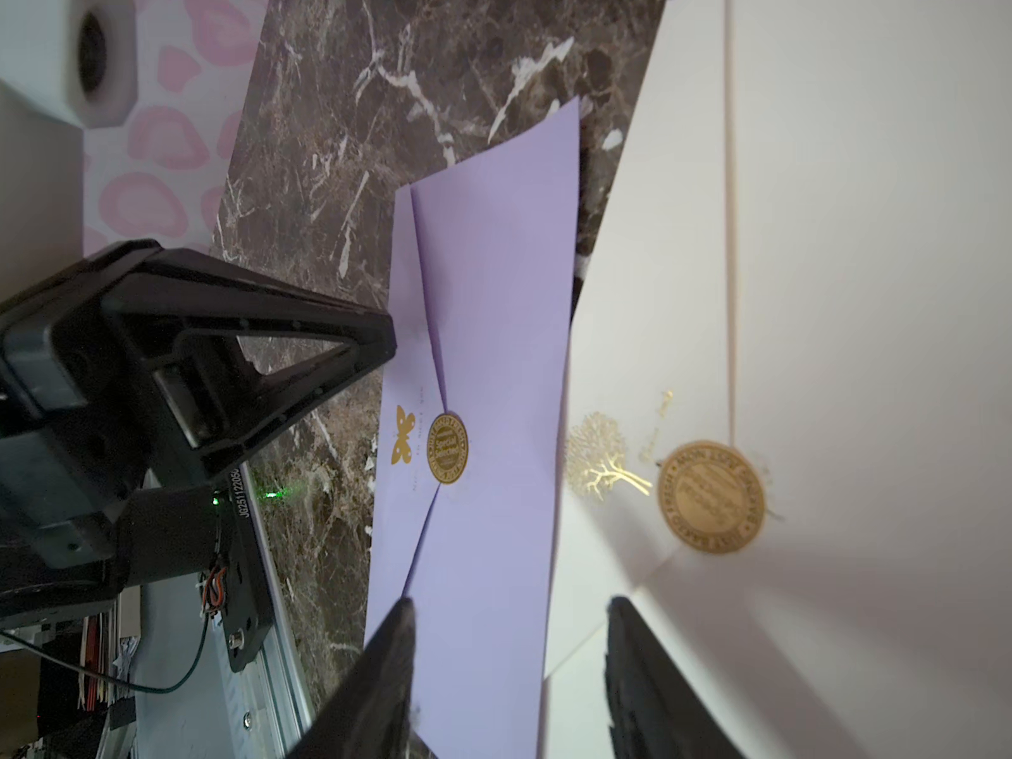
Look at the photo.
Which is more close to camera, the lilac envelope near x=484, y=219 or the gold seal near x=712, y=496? gold seal
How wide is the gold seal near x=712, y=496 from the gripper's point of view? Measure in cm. 2.4
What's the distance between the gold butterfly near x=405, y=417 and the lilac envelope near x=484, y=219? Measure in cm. 8.8
